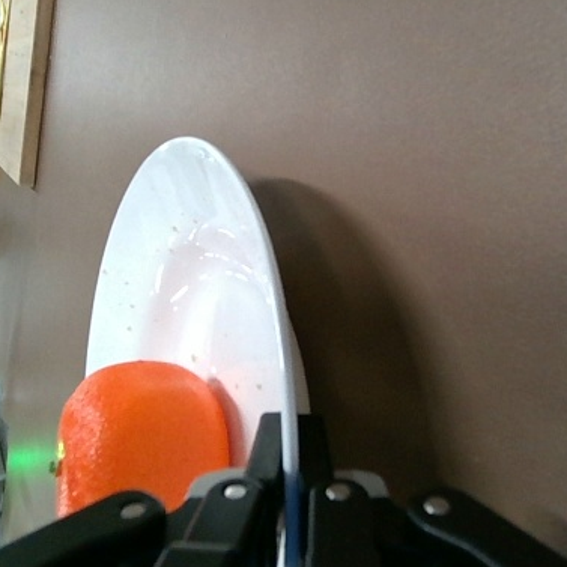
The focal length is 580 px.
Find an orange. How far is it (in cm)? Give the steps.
Position in the image: (142, 423)
Opposite edges: (59, 440), (225, 432)
Size in pixels = √((225 − 59)² + (440 − 432)²) = 166 px
Real size ≈ 5.9 cm
Depth = focal length × real size / size in pixels = 580 × 5.9 / 166 = 20.6 cm
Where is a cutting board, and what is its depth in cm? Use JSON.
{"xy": [14, 137], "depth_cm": 70.2}
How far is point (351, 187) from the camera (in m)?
0.188
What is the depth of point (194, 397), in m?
0.223
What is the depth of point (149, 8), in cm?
36.5
